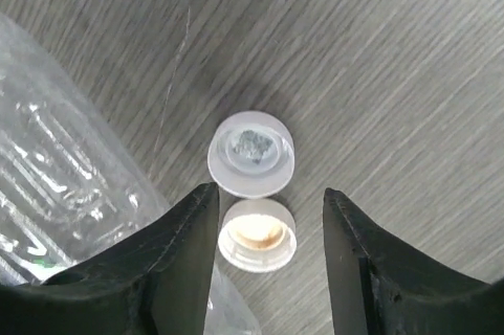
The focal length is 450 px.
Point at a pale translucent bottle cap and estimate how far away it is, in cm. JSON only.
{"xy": [250, 157], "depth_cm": 16.3}
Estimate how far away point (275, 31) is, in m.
0.15
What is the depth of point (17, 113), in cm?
11.8
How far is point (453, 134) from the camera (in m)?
0.16
